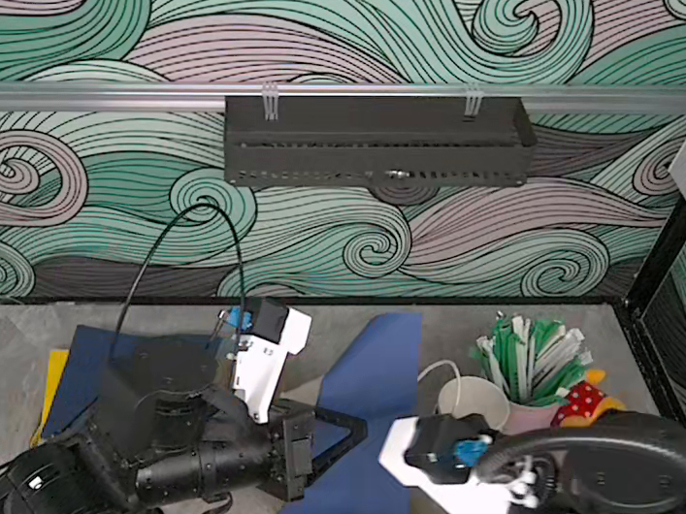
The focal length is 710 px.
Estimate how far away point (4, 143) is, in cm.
104.2
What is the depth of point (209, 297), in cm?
126.7
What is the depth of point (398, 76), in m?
0.97
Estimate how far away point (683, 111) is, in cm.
98.3
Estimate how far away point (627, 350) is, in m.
1.18
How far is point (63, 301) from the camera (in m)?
1.27
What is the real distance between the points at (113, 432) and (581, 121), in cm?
88.8
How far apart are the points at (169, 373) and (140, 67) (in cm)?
66.9
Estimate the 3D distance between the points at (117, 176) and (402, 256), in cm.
49.2
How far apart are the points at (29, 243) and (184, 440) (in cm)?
83.5
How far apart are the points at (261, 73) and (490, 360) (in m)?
0.49
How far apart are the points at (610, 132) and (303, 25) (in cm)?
47.8
